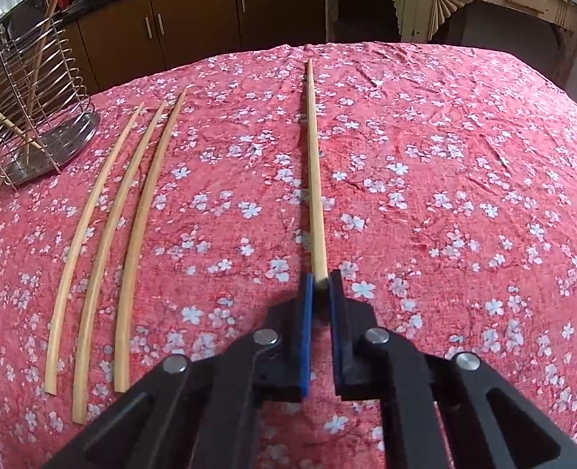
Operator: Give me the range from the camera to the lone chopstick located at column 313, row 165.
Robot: Its depth is about 17.4 cm.
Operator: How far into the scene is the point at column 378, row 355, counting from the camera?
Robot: Close to 7.4 cm.
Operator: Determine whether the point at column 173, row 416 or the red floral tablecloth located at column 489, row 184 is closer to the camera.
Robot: I'd say the point at column 173, row 416.
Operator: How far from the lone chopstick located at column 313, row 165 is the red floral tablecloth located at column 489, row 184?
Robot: ~11.8 cm
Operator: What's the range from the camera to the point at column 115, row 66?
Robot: About 103.3 cm from the camera.
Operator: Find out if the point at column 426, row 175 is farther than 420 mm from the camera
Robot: no
